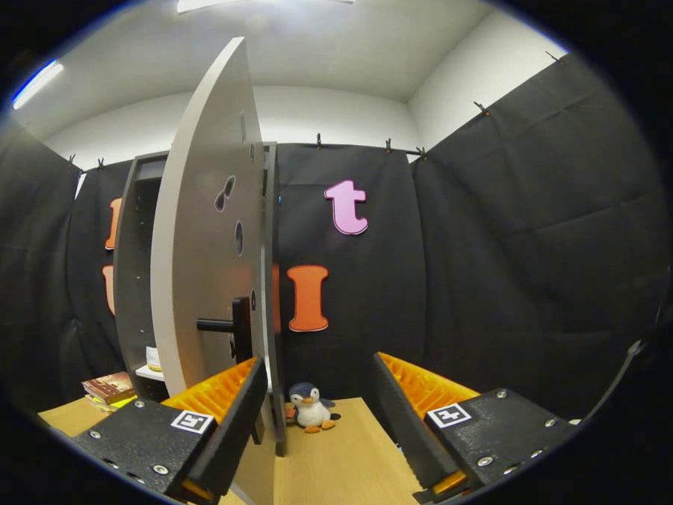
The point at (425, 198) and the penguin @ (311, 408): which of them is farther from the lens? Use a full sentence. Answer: Between the point at (425, 198) and the penguin @ (311, 408), the object deeper in the scene is the point at (425, 198).
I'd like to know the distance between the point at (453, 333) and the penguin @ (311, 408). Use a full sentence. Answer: The actual distance between the point at (453, 333) and the penguin @ (311, 408) is close to 69 cm.
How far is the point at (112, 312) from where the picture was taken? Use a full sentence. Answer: From the lens, the point at (112, 312) is about 74 cm away.
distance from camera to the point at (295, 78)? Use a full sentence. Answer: In this image, the depth of the point at (295, 78) is roughly 161 cm.
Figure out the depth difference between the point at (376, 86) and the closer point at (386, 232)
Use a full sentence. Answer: The depth gap between the point at (386, 232) and the farther point at (376, 86) is 57 cm.
